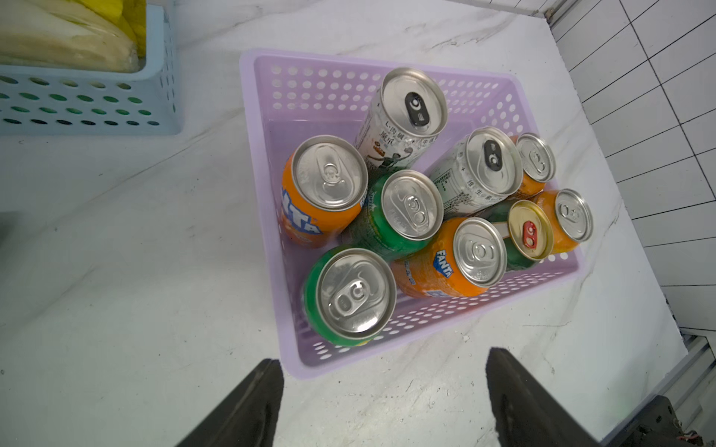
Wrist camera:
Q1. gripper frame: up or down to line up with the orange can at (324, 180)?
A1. Up.

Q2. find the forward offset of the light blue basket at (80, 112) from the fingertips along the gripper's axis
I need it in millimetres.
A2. About 155 mm.

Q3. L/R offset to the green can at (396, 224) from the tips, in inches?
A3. 0.8 in right.

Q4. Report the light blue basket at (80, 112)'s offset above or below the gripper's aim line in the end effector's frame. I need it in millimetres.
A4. 72 mm up.

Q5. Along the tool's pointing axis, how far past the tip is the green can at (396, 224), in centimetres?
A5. About 10.4 cm.

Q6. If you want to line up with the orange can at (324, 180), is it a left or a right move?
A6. Left.

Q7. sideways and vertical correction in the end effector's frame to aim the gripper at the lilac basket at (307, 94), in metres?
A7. 0.067 m left, 0.084 m up.

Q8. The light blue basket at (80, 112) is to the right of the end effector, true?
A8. No.

